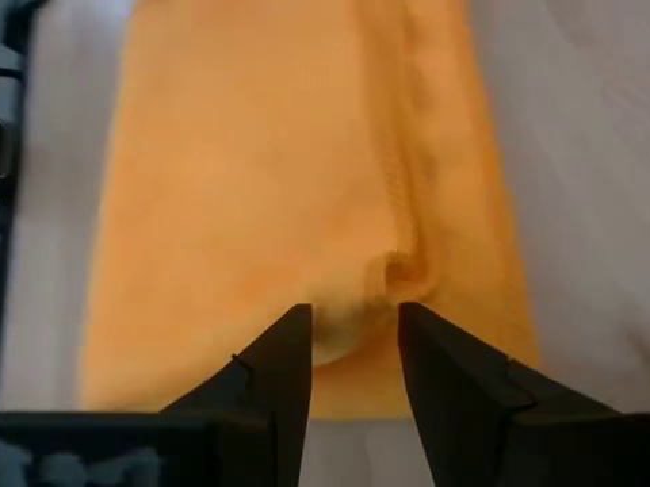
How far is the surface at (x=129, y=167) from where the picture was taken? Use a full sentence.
The depth of the surface at (x=129, y=167) is 18.9 centimeters.
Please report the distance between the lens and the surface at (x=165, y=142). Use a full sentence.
Seen from the camera, the surface at (x=165, y=142) lies at a depth of 18.2 centimeters.
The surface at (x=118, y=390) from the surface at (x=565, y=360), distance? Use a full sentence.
In the real scene, the surface at (x=118, y=390) and the surface at (x=565, y=360) are separated by 13.8 centimeters, point to point.
